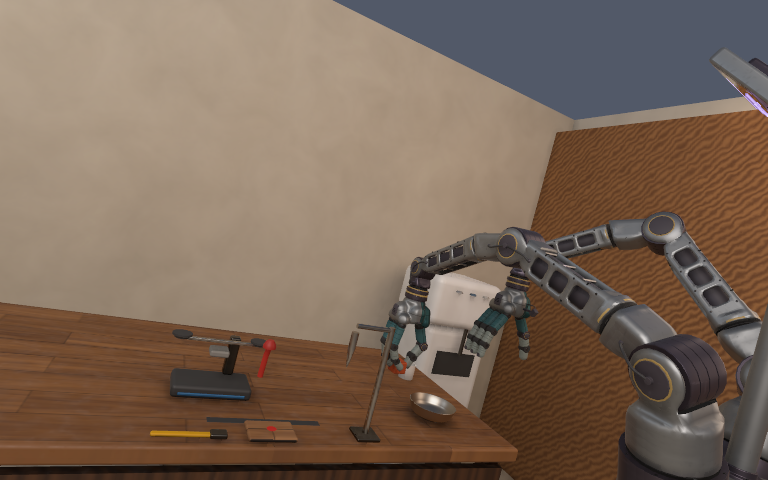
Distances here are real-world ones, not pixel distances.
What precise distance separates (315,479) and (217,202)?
168.3 centimetres

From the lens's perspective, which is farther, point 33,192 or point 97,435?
point 33,192

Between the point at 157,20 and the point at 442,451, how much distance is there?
2396 mm

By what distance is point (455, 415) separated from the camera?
175.2 cm

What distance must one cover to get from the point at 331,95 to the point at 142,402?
1.989 m

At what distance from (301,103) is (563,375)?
7.930ft

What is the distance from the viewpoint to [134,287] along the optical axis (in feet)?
7.743

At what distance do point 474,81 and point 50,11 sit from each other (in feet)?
7.947

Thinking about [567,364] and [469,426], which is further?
[567,364]

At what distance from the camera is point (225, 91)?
95.27 inches

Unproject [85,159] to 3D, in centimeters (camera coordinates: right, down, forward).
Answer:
(-148.9, -40.2, 219.3)

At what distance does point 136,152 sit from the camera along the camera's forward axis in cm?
228.1

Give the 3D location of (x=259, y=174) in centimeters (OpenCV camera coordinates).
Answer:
(-72.3, -38.0, 255.4)

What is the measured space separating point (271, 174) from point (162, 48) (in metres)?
0.834

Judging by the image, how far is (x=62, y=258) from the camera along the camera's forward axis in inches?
86.92

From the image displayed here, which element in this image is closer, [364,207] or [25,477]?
[25,477]

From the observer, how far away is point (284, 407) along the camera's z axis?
4.717 ft

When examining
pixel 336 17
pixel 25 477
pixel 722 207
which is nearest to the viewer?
pixel 25 477

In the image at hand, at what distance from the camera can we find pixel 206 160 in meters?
2.426

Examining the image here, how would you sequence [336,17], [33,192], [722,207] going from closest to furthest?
1. [33,192]
2. [722,207]
3. [336,17]

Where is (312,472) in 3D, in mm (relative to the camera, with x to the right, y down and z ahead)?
(-205, 665, 1258)

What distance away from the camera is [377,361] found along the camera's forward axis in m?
2.190

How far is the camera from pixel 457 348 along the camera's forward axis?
265.0 centimetres
